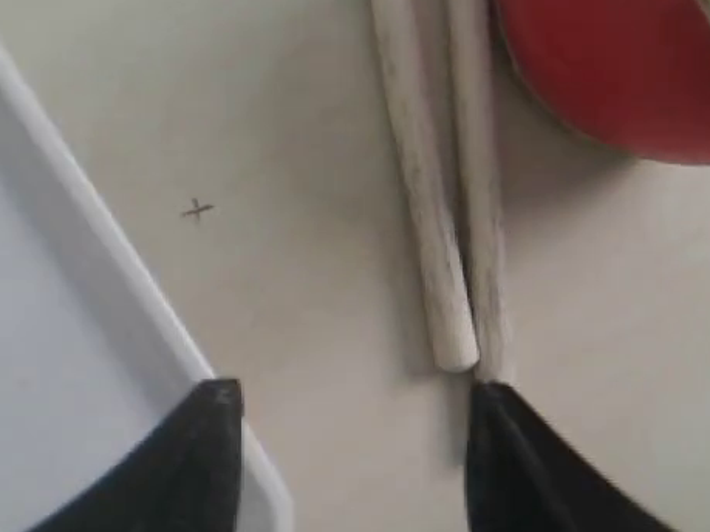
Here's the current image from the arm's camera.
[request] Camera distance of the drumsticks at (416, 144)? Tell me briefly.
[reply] Roughly 257 mm from the viewpoint.
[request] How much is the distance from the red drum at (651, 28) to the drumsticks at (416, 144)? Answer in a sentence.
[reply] That's roughly 85 mm.
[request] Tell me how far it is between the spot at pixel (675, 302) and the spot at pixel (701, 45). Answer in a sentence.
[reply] That's roughly 136 mm.
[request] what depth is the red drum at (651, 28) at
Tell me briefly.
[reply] 197 mm or so.
